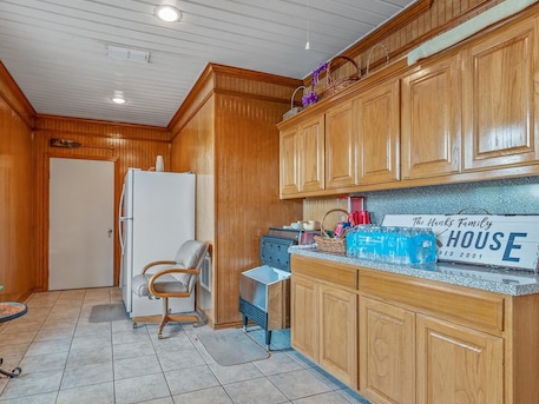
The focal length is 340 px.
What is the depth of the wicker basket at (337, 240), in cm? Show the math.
Edge pixels: (333, 208), (333, 253)
Physical span ≈ 33.3 cm
Apparent span = 253 - 208 = 45 px
Distance = focal length × physical span / apparent span = 340 × 33.3 / 45 = 251.6 cm
